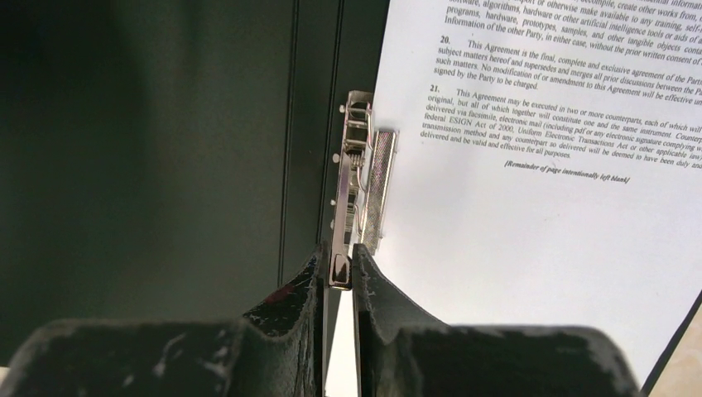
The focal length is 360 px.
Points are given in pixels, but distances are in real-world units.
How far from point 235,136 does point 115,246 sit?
9.8 cm

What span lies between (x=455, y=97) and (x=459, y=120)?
0.45 inches

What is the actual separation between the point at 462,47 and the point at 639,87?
89 millimetres

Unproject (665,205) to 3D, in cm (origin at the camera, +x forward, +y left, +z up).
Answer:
(19.2, -17.0, -0.3)

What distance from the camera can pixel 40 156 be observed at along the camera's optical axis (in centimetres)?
18.3

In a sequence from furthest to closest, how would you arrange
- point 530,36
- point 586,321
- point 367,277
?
point 586,321
point 530,36
point 367,277

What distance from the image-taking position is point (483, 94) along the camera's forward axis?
0.561 feet

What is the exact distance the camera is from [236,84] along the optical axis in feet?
0.56

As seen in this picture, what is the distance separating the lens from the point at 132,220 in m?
0.20

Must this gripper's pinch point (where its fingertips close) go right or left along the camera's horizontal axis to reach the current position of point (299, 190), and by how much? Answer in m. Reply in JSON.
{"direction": "left", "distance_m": 0.023}

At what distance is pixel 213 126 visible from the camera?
0.18 meters

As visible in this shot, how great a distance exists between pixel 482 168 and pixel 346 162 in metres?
0.07

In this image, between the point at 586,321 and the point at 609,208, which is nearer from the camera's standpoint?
the point at 609,208

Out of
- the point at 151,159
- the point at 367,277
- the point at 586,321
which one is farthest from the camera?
the point at 586,321

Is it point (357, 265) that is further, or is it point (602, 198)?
point (602, 198)

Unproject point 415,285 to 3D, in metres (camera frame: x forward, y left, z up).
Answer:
(0.210, -0.038, -0.050)

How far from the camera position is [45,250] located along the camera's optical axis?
0.20 m

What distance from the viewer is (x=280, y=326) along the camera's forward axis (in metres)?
0.07

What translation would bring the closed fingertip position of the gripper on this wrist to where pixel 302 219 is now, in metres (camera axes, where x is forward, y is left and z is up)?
(0.045, 0.022, 0.010)

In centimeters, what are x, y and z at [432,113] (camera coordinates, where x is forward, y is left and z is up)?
(17.4, -4.0, 4.3)

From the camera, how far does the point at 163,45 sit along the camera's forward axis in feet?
0.54

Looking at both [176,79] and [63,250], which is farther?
[63,250]

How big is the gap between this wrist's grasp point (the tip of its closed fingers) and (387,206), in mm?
52

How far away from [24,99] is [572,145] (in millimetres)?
273

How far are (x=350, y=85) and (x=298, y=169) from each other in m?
0.05

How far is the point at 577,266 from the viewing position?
206mm

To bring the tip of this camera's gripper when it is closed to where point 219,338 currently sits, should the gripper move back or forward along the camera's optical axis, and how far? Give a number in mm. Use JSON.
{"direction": "back", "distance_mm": 116}
